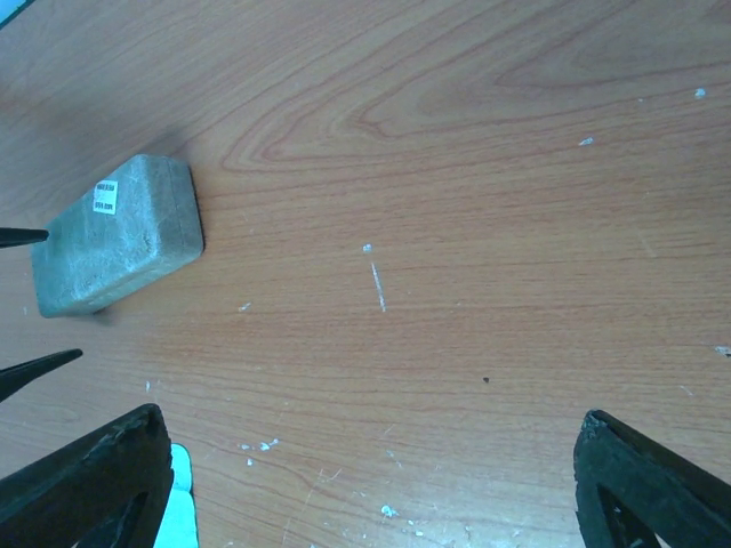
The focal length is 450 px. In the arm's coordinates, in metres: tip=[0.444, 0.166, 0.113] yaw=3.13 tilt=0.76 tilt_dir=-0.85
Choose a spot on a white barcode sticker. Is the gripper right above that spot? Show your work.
White barcode sticker: at (105, 191)
Spot straight below the gripper: (507, 362)
Error right in the image ≈ -0.233 m
Error up in the image ≈ 0.094 m
Image right, in the arm's axes = (cos(yaw), sin(yaw)) = (cos(3.13), sin(3.13)) = (-1.000, 0.012)
Image up, in the arm's axes = (-sin(yaw), cos(yaw)) = (-0.012, -1.000)
Move = error right × image right + error up × image up = -0.233 × (-1.000, 0.012) + 0.094 × (-0.012, -1.000) = (0.232, -0.097) m
New position = tip + move = (0.444, 0.166) + (0.232, -0.097) = (0.676, 0.069) m
Distance to move = √(0.232² + (-0.097)²) = 0.251 m
Lined up (within 0.02 m)? 0.251 ≥ 0.02, so no
